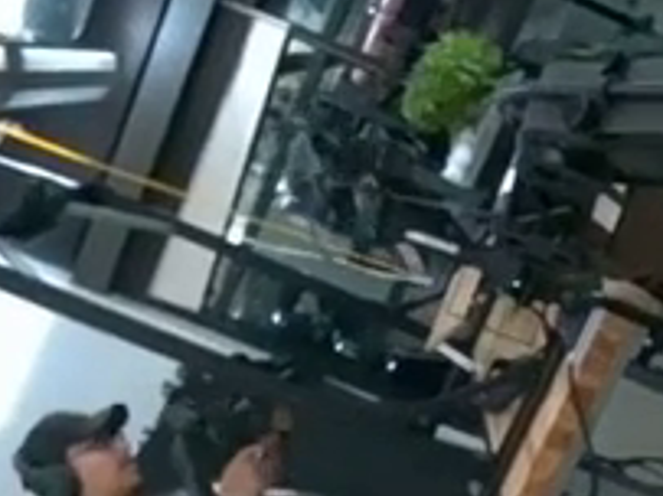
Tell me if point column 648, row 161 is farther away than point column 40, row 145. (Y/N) N.
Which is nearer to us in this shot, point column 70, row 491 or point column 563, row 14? Point column 70, row 491.
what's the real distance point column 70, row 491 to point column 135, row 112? 3.11 m.
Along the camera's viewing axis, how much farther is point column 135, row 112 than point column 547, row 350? 3.14 m.
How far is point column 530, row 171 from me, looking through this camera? 0.43 m.
